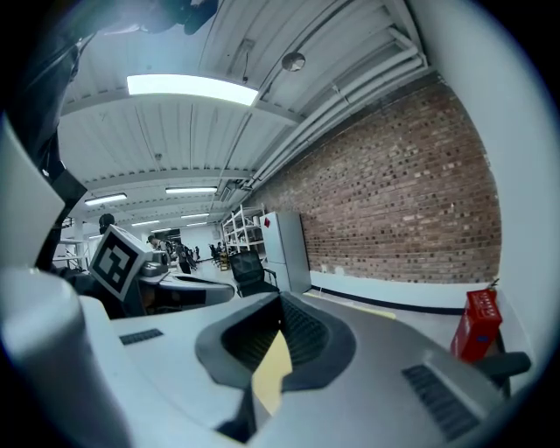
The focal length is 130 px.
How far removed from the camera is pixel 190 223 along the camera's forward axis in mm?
4315

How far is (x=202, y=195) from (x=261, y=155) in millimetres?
2521

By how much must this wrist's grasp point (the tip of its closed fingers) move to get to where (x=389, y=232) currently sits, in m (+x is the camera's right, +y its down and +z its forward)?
(1.203, 0.018, 1.141)

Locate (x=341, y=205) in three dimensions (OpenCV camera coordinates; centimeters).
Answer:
(79.8, -28.3, 170.3)

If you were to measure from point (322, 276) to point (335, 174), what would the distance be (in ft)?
5.317

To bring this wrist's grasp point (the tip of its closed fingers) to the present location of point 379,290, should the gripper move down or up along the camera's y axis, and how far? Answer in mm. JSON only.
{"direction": "down", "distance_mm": 780}

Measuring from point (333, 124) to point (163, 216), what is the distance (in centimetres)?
555.2

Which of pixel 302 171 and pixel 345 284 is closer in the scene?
pixel 345 284

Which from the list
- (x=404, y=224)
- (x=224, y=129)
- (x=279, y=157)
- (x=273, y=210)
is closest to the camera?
(x=404, y=224)

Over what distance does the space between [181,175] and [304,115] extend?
2536 millimetres

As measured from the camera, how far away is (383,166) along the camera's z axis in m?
1.188

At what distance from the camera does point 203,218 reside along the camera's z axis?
454.5 cm

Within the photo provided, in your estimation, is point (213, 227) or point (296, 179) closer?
point (296, 179)

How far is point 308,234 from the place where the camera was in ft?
7.491

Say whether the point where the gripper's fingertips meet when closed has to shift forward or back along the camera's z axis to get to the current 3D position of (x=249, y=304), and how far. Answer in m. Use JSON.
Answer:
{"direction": "back", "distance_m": 0.022}

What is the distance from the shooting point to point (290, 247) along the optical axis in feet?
6.863

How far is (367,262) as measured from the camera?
150.2 cm

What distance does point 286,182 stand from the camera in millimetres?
2553

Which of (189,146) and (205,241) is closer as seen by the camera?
(189,146)

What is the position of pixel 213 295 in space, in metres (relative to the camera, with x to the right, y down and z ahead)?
(-0.095, 0.094, 0.155)

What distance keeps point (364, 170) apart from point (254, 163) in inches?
91.90

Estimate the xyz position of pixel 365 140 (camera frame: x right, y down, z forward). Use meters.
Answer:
(0.987, -1.029, 1.274)

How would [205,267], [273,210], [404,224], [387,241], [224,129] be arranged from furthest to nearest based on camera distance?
[205,267]
[273,210]
[224,129]
[387,241]
[404,224]

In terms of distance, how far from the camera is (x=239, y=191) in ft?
11.836

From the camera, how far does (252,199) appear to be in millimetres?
3903

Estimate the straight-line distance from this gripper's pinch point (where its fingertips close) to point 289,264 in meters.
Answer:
1.993

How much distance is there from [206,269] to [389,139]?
5.968 metres
